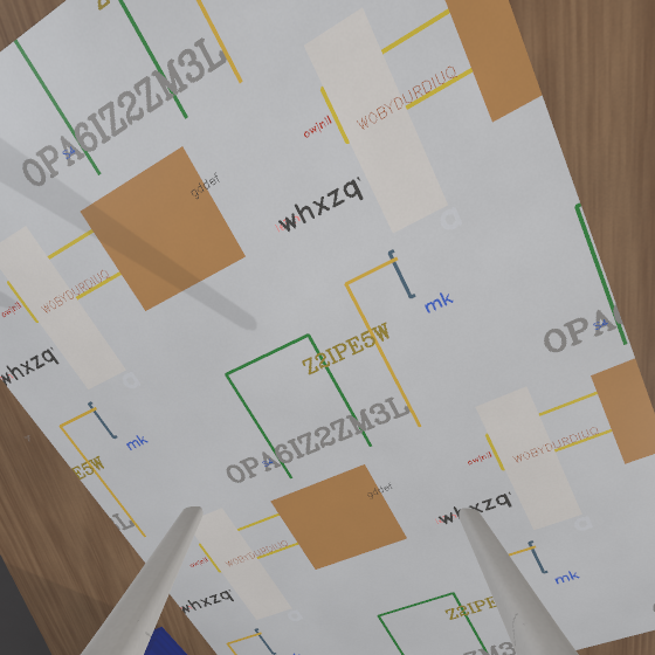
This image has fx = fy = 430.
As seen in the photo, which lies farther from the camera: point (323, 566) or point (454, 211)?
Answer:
point (323, 566)
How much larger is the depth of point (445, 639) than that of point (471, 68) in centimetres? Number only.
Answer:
6.7
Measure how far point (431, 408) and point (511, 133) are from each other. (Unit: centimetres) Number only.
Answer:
9.2
